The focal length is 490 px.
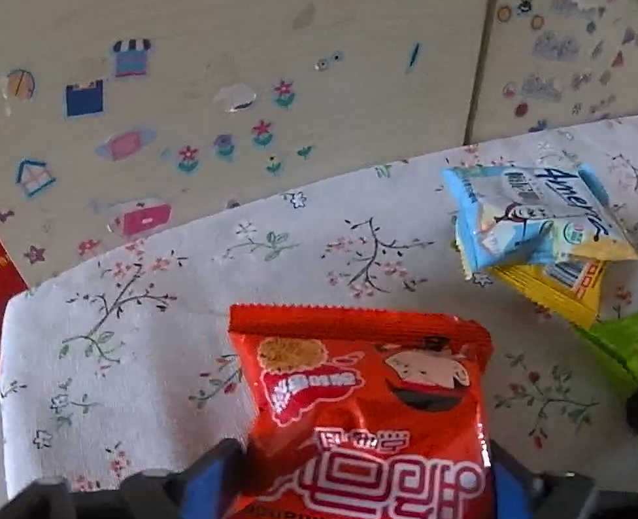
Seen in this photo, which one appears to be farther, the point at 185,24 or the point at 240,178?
the point at 240,178

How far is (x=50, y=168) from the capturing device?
190 mm

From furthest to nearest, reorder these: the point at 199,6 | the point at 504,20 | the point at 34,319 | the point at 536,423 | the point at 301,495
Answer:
the point at 504,20, the point at 34,319, the point at 199,6, the point at 536,423, the point at 301,495

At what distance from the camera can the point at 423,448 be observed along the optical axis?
11.3cm

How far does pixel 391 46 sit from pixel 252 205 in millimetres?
106

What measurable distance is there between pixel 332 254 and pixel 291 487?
129mm

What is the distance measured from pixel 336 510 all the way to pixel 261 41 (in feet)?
0.594

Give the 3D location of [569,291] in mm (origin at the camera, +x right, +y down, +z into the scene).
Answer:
(103, 11, 182)

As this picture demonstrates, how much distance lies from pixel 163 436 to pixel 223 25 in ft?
0.529

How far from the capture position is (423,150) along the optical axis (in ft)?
0.903

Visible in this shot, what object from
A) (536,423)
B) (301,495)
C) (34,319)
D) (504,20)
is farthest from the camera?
(504,20)

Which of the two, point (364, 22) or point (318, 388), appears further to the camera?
point (364, 22)

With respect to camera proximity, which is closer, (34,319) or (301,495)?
(301,495)

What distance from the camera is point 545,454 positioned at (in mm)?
144

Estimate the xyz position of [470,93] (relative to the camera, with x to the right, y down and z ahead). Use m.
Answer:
(0.084, -0.098, 0.259)

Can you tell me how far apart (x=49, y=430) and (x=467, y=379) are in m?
0.157

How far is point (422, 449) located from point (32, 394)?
16.3cm

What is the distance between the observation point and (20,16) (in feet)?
0.466

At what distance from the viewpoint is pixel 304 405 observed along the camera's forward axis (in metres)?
0.123

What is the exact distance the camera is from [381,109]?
245mm

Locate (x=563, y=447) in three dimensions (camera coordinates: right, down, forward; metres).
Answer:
(0.085, 0.064, 0.145)

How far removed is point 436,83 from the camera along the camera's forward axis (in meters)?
0.246

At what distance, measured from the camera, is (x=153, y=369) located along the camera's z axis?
0.592 feet
